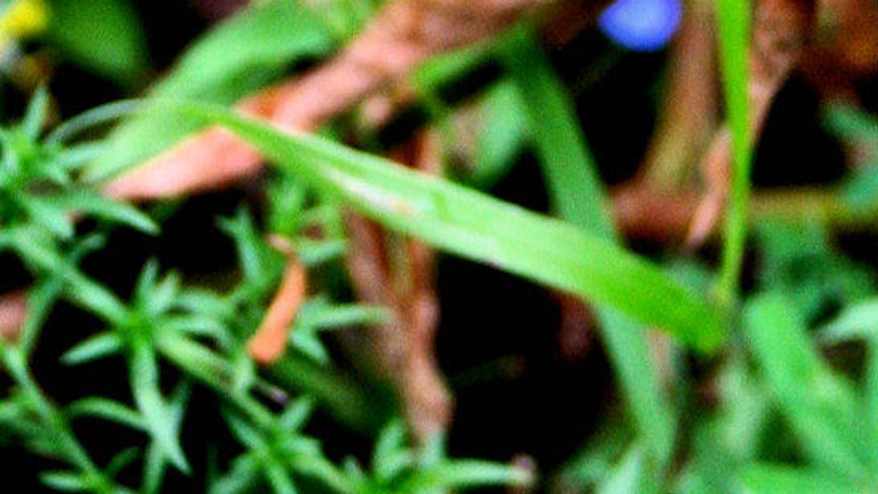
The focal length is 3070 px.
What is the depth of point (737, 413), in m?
0.26
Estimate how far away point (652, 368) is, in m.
0.26
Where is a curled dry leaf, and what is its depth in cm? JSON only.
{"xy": [402, 50], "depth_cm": 24.9}
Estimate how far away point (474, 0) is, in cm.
24.3
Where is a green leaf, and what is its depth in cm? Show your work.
Pixel: (488, 230)
Edge pixels: (190, 114), (719, 326)
Apparent span = √((719 - 190)² + (326 - 114)²) = 570 px
Real span ≈ 4.3 cm
Depth = focal length × real span / apparent span = 3070 × 4.3 / 570 = 23.2 cm
